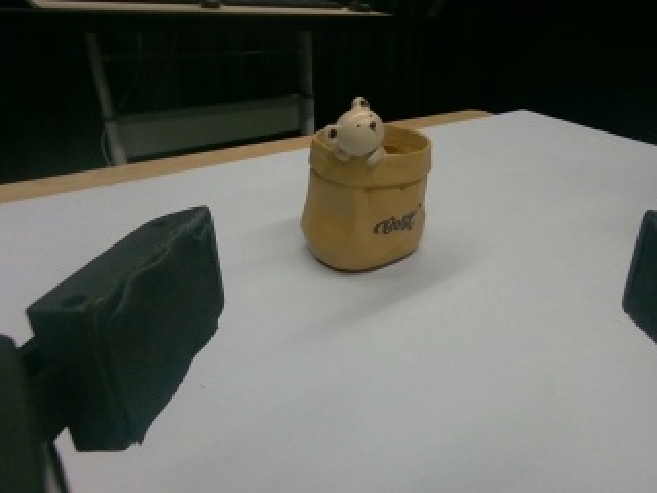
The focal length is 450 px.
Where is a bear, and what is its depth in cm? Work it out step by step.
Position in the image: (356, 130)
Edge pixels: (341, 117), (380, 157)
Apparent size = √((380 − 341)² + (157 − 117)²) = 56 px
True size ≈ 3.1 cm
Distance = focal length × true size / apparent size = 450 × 3.1 / 56 = 24.9 cm
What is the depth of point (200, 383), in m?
0.204
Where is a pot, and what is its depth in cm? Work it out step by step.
Position in the image: (368, 206)
Edge pixels: (357, 272), (375, 113)
Apparent size = √((375 − 357)² + (272 − 113)²) = 160 px
True size ≈ 9.9 cm
Distance = focal length × true size / apparent size = 450 × 9.9 / 160 = 27.8 cm
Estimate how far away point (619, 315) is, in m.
0.269
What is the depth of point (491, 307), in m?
0.268
